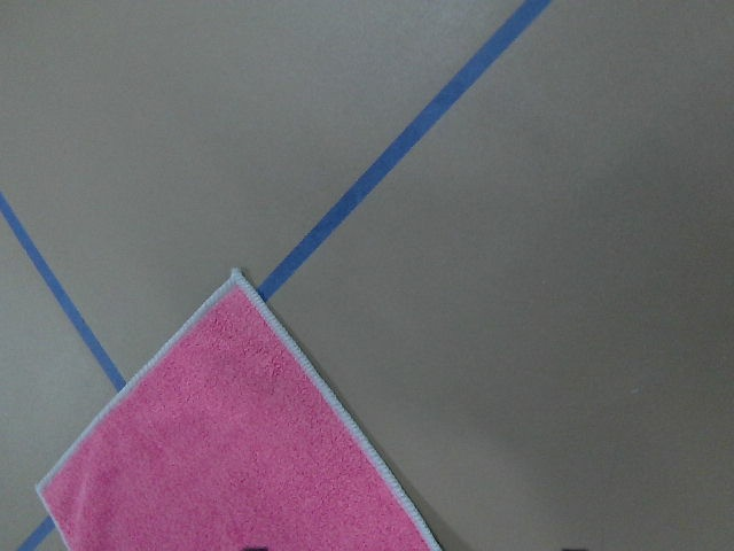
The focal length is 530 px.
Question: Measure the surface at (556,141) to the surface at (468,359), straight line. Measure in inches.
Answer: 5 inches

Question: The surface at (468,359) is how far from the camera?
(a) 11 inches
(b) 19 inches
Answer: (a)

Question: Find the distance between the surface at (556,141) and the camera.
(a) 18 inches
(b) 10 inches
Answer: (b)

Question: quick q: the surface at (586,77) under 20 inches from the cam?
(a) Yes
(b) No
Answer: (a)

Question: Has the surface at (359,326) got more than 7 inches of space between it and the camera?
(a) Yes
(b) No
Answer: (a)

